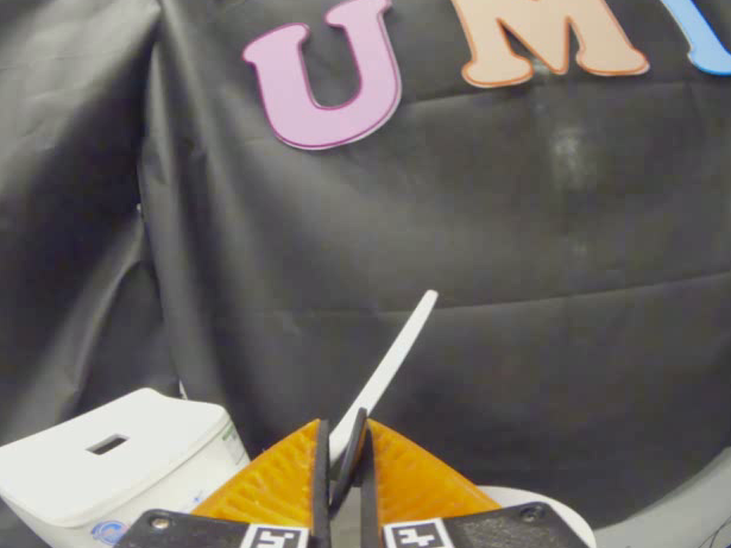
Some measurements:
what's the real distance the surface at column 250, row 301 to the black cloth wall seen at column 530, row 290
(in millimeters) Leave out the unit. 435
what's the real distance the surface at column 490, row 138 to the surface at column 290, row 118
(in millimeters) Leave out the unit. 328
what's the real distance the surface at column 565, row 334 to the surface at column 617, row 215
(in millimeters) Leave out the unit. 207
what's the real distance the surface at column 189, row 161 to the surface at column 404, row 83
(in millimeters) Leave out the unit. 413
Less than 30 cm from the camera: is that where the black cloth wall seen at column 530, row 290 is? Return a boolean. False
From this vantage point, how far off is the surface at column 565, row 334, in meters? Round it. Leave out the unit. 0.49
